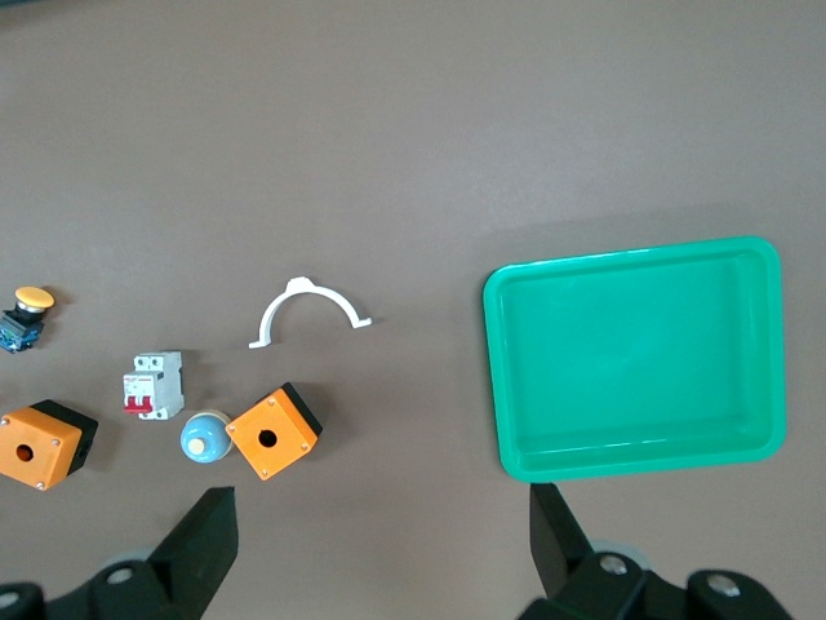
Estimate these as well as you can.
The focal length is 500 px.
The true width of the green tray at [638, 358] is 33.2 cm.
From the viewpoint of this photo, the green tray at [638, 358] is 60.2 cm away.
